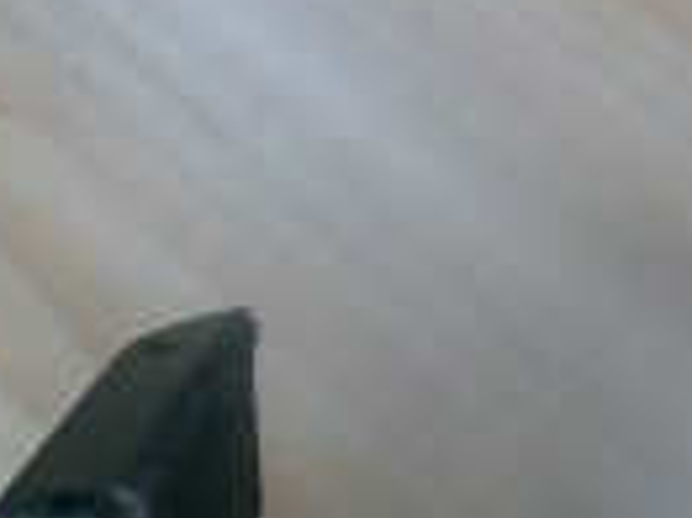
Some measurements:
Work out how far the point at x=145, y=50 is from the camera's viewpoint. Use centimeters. 19.2 centimeters
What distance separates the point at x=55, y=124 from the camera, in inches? 7.4 inches
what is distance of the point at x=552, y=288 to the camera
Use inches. 7.1 inches
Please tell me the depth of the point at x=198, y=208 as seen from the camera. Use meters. 0.183 meters
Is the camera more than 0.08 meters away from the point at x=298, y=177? yes
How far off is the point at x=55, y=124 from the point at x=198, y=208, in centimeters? 2.6 centimeters
